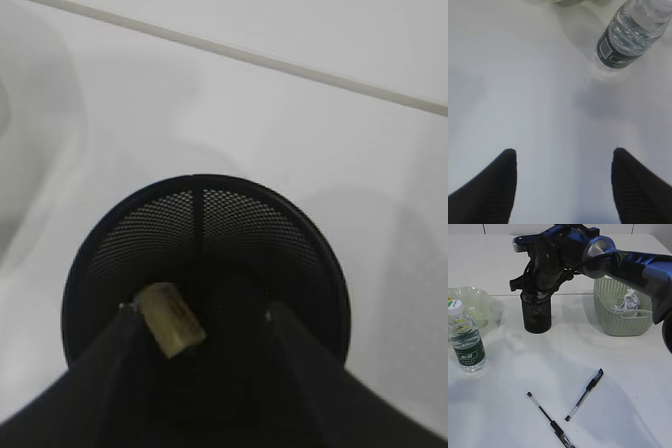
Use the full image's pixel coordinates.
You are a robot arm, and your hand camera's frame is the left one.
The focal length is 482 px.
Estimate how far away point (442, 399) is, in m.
0.218
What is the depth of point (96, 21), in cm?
29.6
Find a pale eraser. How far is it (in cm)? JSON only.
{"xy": [171, 317], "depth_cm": 22.0}
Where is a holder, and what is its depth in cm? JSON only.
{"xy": [201, 190], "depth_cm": 15.8}
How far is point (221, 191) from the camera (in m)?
0.157
